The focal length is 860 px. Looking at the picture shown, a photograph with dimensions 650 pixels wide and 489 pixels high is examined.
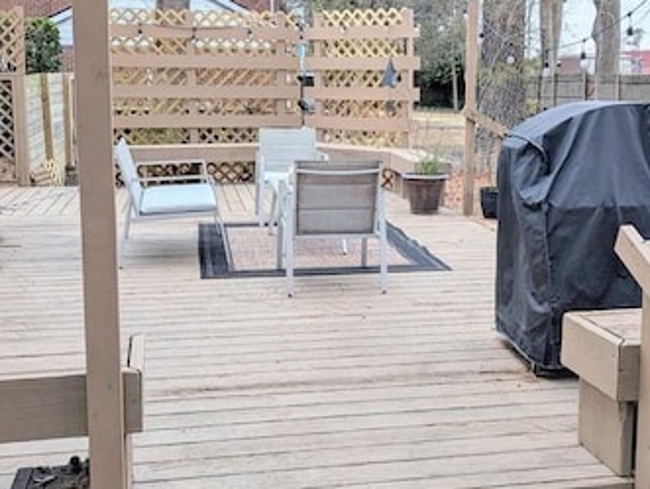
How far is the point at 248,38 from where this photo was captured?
9383mm

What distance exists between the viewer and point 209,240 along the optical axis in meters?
6.09

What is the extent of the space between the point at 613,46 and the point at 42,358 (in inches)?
511

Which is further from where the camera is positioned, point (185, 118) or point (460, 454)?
point (185, 118)

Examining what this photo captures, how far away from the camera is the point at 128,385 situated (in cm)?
211

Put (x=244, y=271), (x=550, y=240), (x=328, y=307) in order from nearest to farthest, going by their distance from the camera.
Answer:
(x=550, y=240), (x=328, y=307), (x=244, y=271)

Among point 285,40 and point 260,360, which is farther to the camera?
point 285,40

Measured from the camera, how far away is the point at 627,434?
242 centimetres

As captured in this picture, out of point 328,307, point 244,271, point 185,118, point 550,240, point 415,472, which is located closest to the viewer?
point 415,472

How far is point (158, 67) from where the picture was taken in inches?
362

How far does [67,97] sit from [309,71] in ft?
13.6

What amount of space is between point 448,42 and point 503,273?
66.4 feet

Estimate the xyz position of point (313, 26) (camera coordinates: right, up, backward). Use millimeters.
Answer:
(-124, 2354, -9283)

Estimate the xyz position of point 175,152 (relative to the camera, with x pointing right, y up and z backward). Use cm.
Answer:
(-146, 90, -848)

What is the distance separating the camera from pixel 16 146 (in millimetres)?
9324

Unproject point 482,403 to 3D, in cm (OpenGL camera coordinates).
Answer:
(55, -56, -301)

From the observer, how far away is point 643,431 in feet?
7.70

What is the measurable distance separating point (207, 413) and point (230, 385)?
0.27m

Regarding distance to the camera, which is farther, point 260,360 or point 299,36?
point 299,36

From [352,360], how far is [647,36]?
15.8 m

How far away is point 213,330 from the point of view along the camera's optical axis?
3897mm

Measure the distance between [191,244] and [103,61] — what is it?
4135 mm

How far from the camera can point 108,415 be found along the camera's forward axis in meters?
2.08
